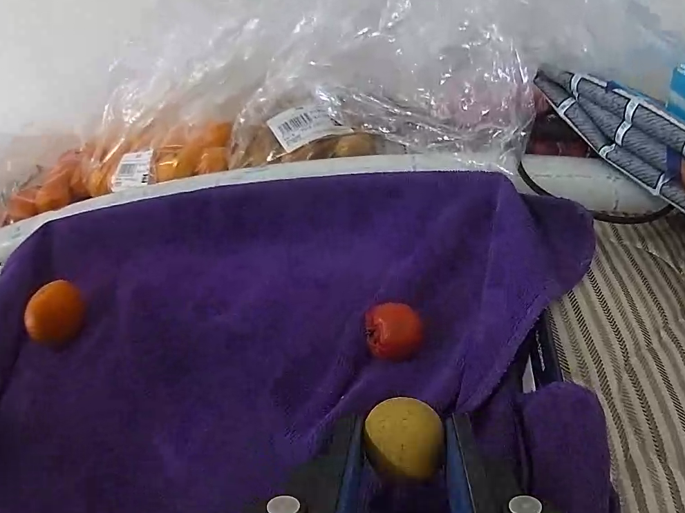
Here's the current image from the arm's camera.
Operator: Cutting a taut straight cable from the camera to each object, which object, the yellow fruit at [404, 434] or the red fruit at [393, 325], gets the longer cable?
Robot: the red fruit
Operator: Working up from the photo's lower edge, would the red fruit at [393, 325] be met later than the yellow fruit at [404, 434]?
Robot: yes
